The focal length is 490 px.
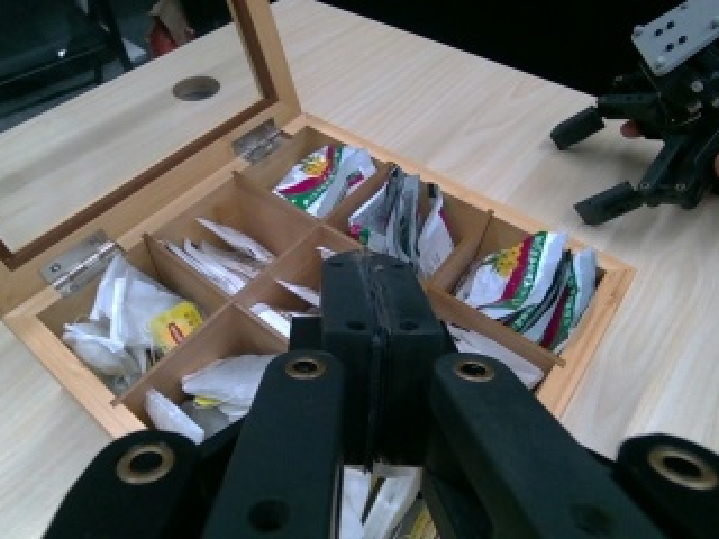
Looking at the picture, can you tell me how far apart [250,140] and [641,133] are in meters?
0.33

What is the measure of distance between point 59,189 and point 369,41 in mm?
436

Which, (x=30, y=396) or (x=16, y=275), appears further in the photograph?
(x=30, y=396)

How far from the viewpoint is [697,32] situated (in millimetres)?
325

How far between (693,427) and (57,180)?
1.233 feet

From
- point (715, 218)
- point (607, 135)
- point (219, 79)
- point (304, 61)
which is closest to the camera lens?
point (219, 79)

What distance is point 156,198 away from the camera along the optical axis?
274 mm

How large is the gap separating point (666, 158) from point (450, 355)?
350 mm

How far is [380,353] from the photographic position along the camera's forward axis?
3.32 inches

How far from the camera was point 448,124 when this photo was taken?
47.3 centimetres

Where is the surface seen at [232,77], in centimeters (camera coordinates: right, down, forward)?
(-8.2, -12.4, 30.8)

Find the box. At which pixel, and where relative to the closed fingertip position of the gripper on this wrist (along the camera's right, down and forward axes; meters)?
[452, 261], offset (0.049, -0.012, 0.154)

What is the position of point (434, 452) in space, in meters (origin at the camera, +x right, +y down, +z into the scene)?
(0.012, 0.030, 0.081)

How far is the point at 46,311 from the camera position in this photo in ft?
0.75

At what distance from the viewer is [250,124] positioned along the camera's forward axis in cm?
31.5

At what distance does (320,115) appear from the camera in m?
0.47

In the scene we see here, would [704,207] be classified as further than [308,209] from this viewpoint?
Yes

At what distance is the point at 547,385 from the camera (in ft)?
0.72
